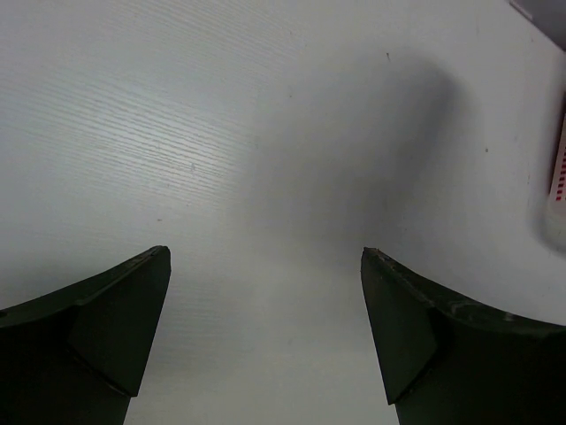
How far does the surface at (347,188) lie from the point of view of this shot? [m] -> The depth is 0.368 metres.
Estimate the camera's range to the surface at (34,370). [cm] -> Around 6.9 centimetres.
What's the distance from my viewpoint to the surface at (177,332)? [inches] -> Somewhere near 11.5 inches.
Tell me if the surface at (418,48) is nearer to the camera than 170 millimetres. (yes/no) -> no
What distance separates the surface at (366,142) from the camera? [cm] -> About 37.9 centimetres from the camera.
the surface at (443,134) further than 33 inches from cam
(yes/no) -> no
